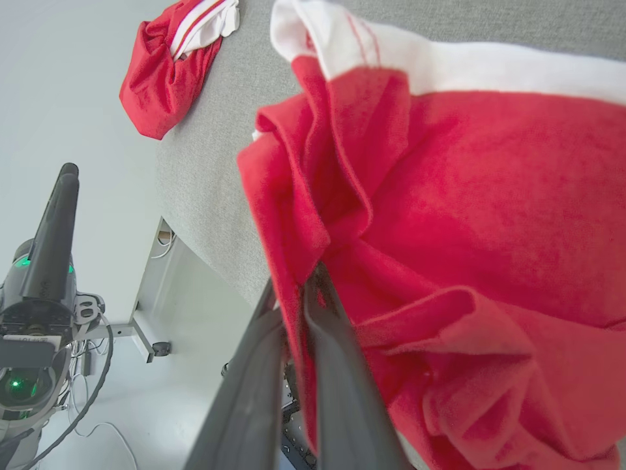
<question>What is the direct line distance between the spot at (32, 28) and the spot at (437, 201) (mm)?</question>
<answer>Approximately 919 millimeters.</answer>
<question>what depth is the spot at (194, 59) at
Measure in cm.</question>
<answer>Approximately 35.3 centimeters.</answer>
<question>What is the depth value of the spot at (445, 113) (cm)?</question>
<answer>Approximately 17.4 centimeters.</answer>
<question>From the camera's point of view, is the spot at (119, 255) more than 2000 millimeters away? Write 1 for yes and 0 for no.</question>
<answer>0</answer>
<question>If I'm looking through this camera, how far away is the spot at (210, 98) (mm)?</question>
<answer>Approximately 376 millimeters.</answer>
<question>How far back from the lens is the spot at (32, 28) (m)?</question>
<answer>Approximately 0.640 meters.</answer>
